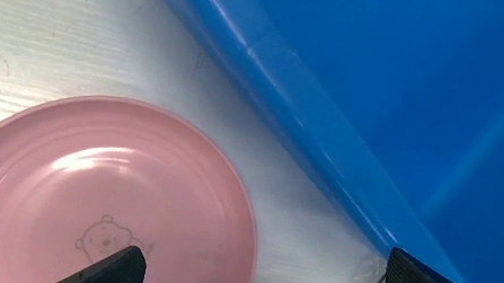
[request] Say the robot moves its gripper 0.6 m forward in the direction it's pointing. Would the fingertips end up past where they'd be level with the blue plastic bin located at x=447, y=76?
A. No
B. Yes
[reply] B
[request] Someone wants to drag the blue plastic bin located at x=447, y=76 to the pink plate located at x=79, y=178. Do they drag it right or left in the picture?
A. left
B. right
[reply] A
[request] On the screen, to get to the pink plate located at x=79, y=178, which vertical direction does the blue plastic bin located at x=447, y=76 need to take?
A. down
B. up
[reply] A
[request] Would the gripper fingertips overshoot the pink plate located at x=79, y=178 given a forward move of 0.05 m?
A. Yes
B. No
[reply] B
